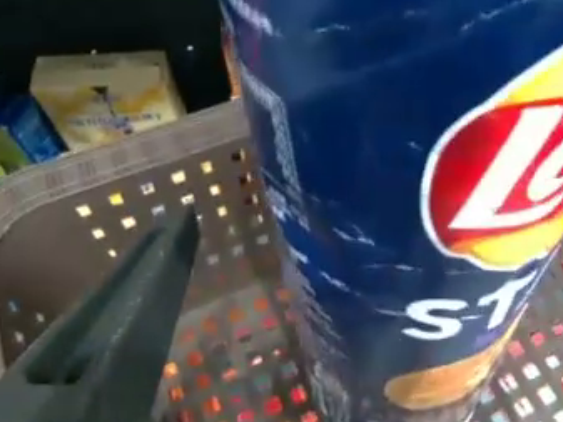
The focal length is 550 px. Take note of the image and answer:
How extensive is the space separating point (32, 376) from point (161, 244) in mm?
35

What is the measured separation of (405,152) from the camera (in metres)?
0.063

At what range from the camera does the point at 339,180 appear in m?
0.070

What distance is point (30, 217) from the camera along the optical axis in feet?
0.634

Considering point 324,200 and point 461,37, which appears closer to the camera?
point 461,37

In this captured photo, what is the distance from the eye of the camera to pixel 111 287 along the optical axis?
96mm

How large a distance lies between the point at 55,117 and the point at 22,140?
3.9 cm

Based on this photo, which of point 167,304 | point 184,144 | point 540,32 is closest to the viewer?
point 540,32

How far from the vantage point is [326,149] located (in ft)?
0.220

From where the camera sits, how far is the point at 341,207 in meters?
0.074

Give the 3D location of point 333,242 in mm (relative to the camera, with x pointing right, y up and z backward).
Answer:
(8, -5, -81)

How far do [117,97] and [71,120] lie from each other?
5.0cm

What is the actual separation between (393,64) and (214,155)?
5.98 inches

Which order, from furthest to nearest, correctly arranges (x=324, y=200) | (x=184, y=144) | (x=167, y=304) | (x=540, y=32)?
(x=184, y=144) → (x=167, y=304) → (x=324, y=200) → (x=540, y=32)

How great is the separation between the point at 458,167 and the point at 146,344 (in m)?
0.060

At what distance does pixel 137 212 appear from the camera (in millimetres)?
207

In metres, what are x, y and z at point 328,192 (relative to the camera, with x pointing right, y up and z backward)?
(0.006, 0.002, -0.073)

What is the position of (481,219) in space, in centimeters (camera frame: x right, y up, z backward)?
(2.7, -0.1, -7.0)

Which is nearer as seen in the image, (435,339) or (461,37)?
(461,37)

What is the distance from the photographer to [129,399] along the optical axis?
8.8cm

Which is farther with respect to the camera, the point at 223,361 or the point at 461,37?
the point at 223,361

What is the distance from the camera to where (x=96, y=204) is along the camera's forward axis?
7.87 inches

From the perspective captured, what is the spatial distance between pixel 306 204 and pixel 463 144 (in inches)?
1.03
